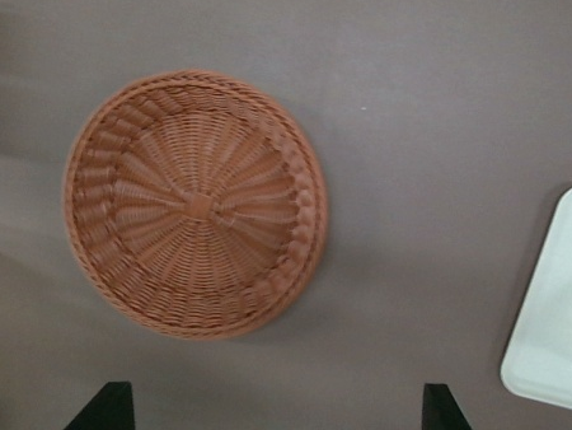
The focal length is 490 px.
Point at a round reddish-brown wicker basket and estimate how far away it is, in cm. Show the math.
Location: (195, 191)
Endpoints: (196, 70), (196, 339)
Span in pixels = 339 − 70 = 269 px
Actual span ≈ 29.2 cm
Depth = focal length × actual span ÷ span in pixels = 490 × 29.2 ÷ 269 = 53.2 cm
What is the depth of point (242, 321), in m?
0.557
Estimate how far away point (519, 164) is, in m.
0.559
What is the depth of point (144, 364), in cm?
62.8
